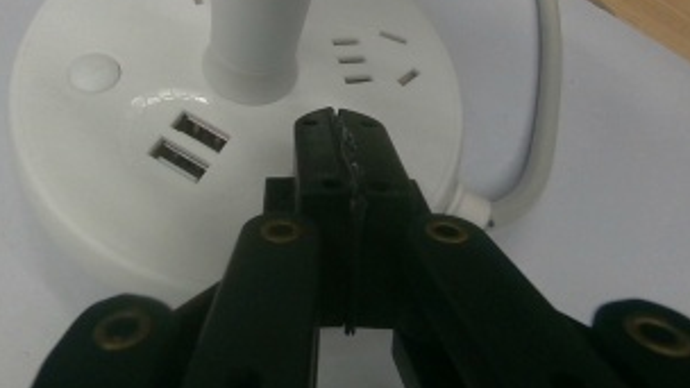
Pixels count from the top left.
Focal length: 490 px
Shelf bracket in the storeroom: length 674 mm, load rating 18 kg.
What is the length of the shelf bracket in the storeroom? 674 mm
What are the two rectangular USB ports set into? The round white base
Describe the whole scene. A black gripper reaches in from the bottom of the view over a round white device with a post, USB ports, a button and power socket slots. A thick pale cable curves away from the device on the right. It all sits on a pale surface, with a bit of wood-coloured surface in the top right corner.
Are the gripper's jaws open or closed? Closed
